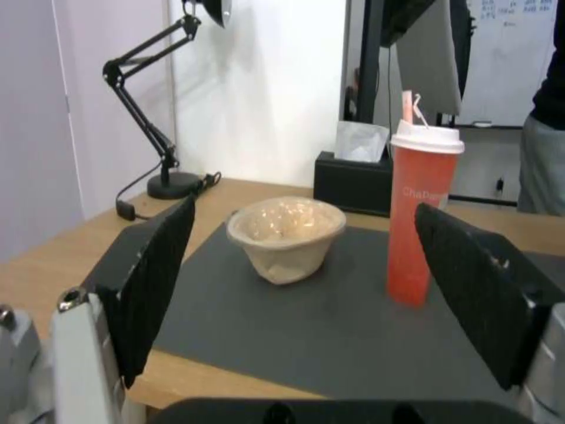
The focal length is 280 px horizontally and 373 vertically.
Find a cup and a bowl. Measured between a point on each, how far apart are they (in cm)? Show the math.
Cup: pixel (426, 151), depth ≈ 34.1 cm
Bowl: pixel (283, 252), depth ≈ 39.4 cm
Gap across the image ≈ 19.9 cm
Depth gap = 39.4 − 34.1 = 5.3 cm
Distance = √(gap across the image² + depth gap²) = √(19.9² + 5.3²) = 20.6 cm
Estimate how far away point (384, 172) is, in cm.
67.7
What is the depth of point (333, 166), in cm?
70.1
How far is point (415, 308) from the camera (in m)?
0.40
